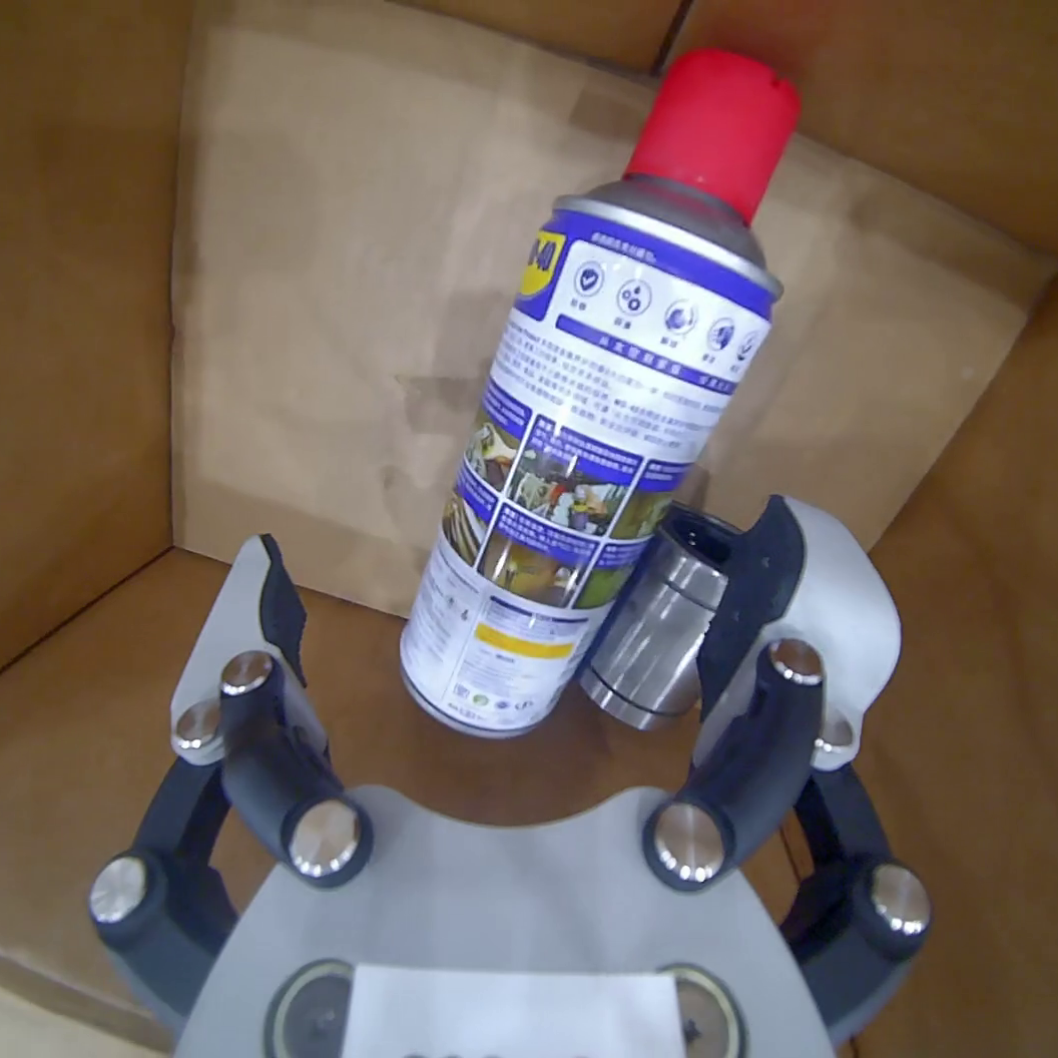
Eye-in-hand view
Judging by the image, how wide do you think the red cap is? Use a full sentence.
The red cap has a width of 3.1 cm.
